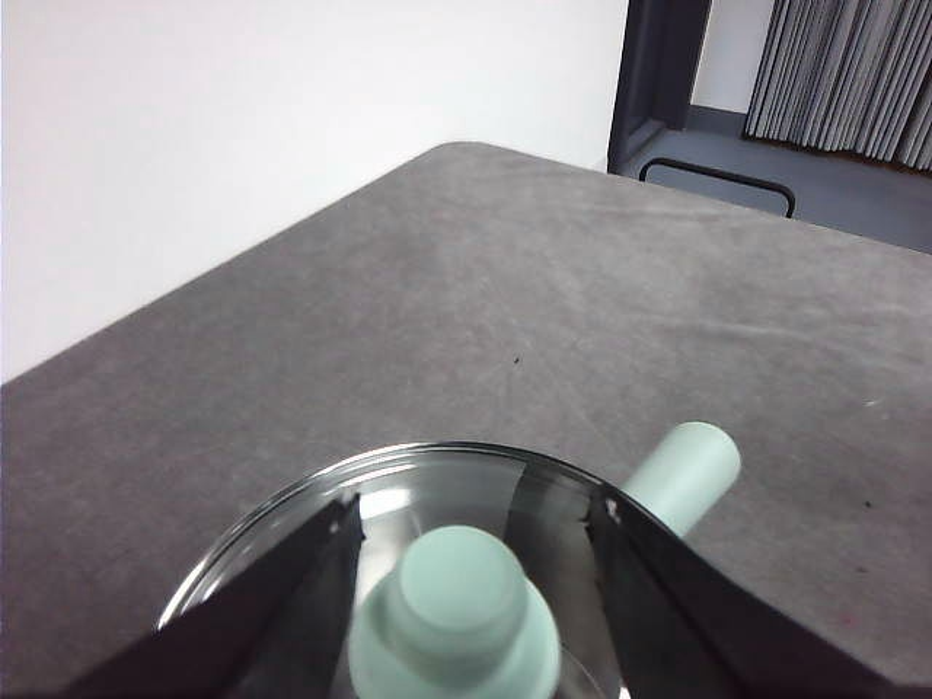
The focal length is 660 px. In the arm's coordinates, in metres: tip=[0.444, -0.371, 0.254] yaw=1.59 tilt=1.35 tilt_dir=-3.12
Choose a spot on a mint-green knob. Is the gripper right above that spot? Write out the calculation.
Mint-green knob: pixel (455, 625)
Where the gripper would land: (487, 613)
Offset right in the image ≈ -0.007 m
Offset up in the image ≈ -0.002 m
Image right, in the arm's axes = (cos(yaw), sin(yaw)) = (cos(1.59), sin(1.59)) = (-0.019, 1.000)
Image up, in the arm's axes = (-sin(yaw), cos(yaw)) = (-1.000, -0.019)
Move = offset right × image right + offset up × image up = -0.007 × (-0.019, 1.000) + (-0.002) × (-1.000, -0.019) = (0.002, -0.007) m
Target = tip + move = (0.444, -0.371) + (0.002, -0.007) = (0.446, -0.378) m
Distance to move = √(0.002² + (-0.007)²) = 0.007 m
Lined up (within 0.02 m)? 0.007 < 0.02, so yes
